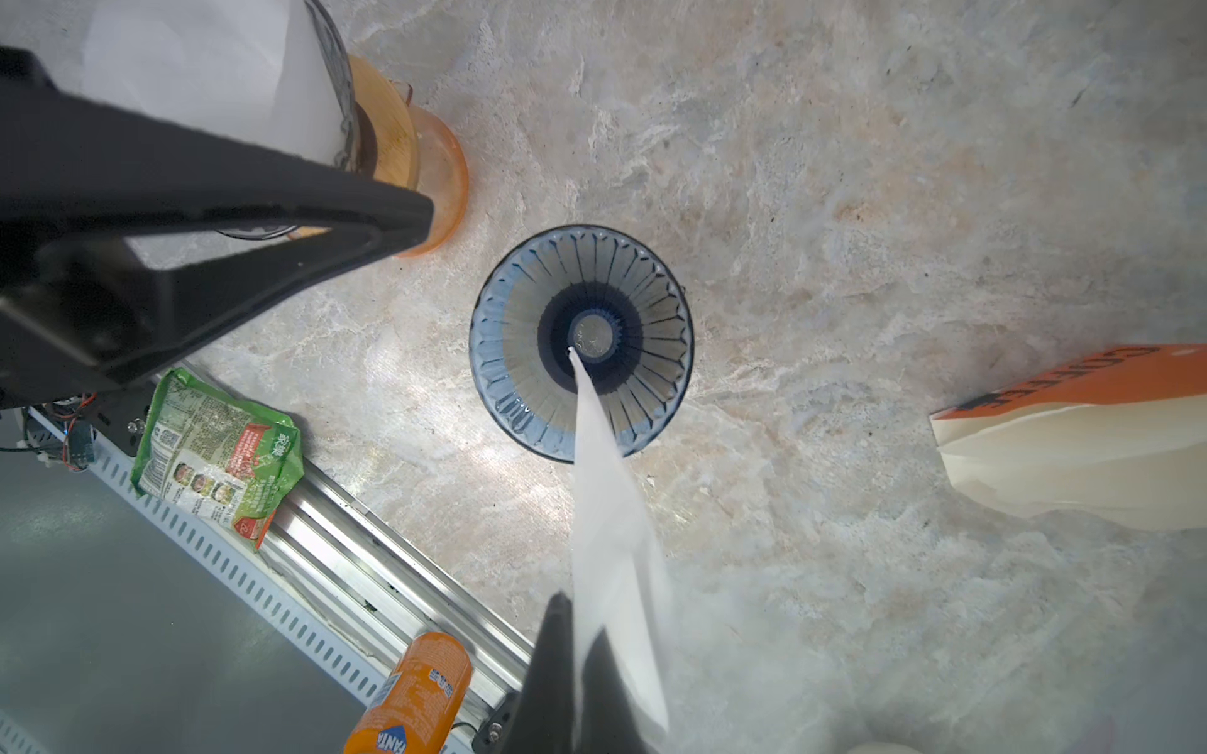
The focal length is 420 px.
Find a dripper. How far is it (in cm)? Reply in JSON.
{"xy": [621, 300], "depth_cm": 21.8}
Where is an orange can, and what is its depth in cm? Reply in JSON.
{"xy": [418, 692], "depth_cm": 32.7}
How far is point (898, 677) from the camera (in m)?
0.341
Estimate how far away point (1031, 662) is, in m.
0.325
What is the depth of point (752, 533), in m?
0.342
